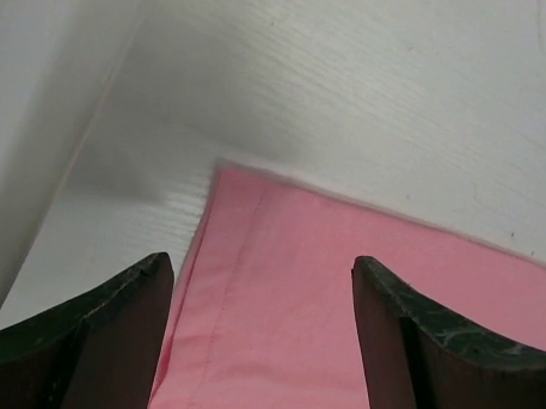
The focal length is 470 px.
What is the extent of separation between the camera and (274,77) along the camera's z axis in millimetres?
164

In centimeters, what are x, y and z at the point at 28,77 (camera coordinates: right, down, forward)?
(-7.7, -4.0, 14.7)

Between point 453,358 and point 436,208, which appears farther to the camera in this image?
point 436,208

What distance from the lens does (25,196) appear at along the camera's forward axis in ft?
0.532

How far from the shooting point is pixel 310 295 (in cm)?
20.7

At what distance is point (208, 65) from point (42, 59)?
0.168 ft

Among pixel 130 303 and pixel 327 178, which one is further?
pixel 327 178

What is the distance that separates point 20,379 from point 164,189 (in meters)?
0.111

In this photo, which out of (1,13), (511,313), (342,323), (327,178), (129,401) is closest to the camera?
(129,401)

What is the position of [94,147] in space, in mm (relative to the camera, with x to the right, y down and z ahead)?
(-61, -19, 161)

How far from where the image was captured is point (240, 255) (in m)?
0.191

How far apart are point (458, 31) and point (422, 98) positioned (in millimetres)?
26

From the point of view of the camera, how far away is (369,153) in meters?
0.184

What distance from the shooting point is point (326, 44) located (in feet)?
0.535

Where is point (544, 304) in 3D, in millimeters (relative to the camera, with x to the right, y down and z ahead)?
(143, 53, 244)

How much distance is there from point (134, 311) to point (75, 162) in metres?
0.070

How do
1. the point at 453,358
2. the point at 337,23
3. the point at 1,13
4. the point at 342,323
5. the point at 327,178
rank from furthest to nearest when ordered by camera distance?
the point at 342,323 > the point at 327,178 > the point at 337,23 > the point at 1,13 > the point at 453,358

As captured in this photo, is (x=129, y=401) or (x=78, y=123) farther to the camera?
(x=78, y=123)

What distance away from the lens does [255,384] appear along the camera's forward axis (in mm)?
222

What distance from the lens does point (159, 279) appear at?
5.45 inches

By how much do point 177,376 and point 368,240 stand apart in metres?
0.105

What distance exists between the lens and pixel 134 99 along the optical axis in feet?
0.515

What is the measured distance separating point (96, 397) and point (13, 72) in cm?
10.6
